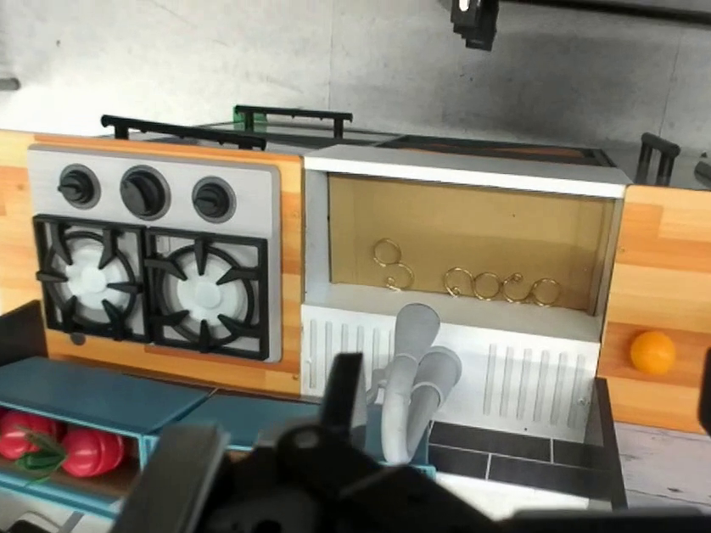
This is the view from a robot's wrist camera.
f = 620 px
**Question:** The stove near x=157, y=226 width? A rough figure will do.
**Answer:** ~22 cm.

